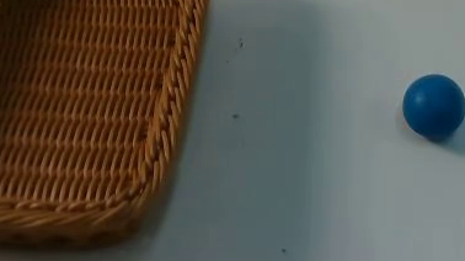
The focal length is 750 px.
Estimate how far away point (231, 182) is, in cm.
47.7
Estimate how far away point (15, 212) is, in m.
0.405
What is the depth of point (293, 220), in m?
0.462
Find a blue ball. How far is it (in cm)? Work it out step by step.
Position in the image: (433, 106)
Edges: (408, 85), (459, 126)
Size in the image = √((459 - 408)² + (126 - 85)²) = 65 px
Actual size ≈ 4.4 cm
Distance = focal length × actual size / size in the image = 750 × 4.4 / 65 = 50.8 cm
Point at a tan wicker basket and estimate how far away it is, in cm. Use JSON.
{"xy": [65, 63], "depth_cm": 52.8}
